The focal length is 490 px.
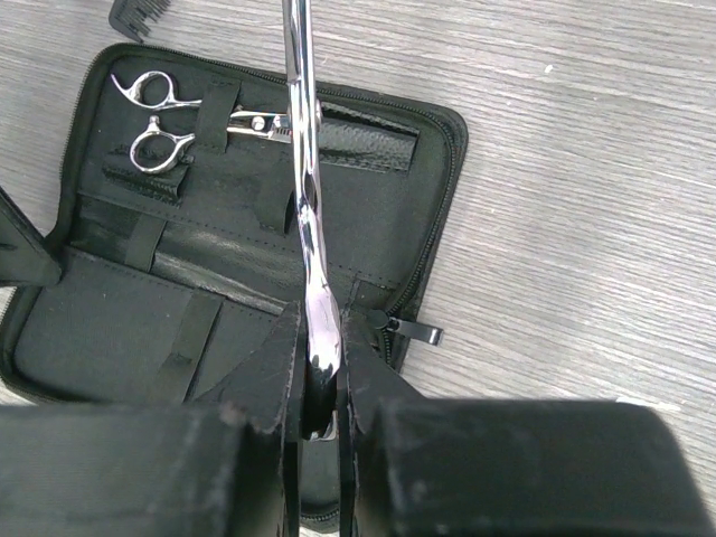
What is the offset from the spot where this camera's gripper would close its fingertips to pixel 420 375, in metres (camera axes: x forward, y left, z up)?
(0.098, -0.041, -0.037)

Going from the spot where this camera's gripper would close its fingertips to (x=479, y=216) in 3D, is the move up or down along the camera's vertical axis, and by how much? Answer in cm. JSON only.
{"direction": "up", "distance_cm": 4.3}

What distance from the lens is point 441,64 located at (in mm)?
247

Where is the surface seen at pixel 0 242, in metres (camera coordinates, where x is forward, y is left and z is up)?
(0.231, 0.178, 0.013)

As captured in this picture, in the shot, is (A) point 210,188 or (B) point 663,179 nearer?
(B) point 663,179

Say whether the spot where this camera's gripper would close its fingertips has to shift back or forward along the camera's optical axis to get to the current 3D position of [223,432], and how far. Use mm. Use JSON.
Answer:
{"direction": "back", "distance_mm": 108}

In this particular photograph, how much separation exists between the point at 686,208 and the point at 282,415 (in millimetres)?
226

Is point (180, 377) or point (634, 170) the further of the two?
point (180, 377)

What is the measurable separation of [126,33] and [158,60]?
35mm

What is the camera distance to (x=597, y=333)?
232 millimetres

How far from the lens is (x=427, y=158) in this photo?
0.241 m

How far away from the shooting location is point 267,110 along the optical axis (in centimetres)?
25.6

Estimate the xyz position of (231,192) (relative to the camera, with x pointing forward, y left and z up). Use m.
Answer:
(0.262, 0.070, 0.041)

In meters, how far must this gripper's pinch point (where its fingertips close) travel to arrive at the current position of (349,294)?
0.104

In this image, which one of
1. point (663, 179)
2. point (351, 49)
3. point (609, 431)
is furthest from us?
point (351, 49)

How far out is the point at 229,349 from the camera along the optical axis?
26.2 cm

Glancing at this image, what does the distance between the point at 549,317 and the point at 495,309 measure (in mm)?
25

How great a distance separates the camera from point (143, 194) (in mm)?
270

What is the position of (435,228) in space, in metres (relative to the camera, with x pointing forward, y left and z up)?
(0.240, -0.038, 0.020)

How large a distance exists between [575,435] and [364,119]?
0.229 meters

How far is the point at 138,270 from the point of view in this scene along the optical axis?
0.886 feet

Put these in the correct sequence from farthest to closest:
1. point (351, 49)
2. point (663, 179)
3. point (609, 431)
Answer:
point (351, 49)
point (663, 179)
point (609, 431)

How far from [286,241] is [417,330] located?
84 mm

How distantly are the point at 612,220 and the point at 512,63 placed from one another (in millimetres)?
90

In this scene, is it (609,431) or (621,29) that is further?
(621,29)

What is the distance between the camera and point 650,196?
228 mm

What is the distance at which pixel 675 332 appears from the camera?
0.225 metres
